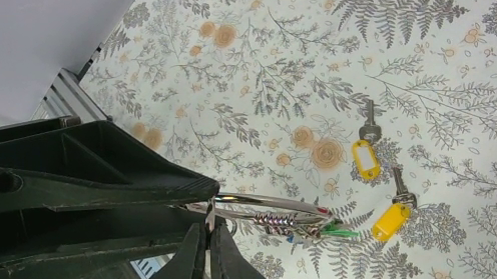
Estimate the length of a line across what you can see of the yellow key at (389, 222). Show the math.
True span ~ 4.9 cm
Endpoints: (374, 237), (406, 206)
Span in the image = sqrt((406 - 374)**2 + (237 - 206)**2) = 45 px
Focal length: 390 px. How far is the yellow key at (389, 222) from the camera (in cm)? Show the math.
Depth = focal length * true span / span in the image = 390 * 4.9 / 45 = 42.5 cm
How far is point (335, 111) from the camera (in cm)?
49.6
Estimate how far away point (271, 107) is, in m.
0.55
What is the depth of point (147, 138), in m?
0.66
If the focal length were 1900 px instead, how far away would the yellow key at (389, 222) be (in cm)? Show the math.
Depth = focal length * true span / span in the image = 1900 * 4.9 / 45 = 206.9 cm
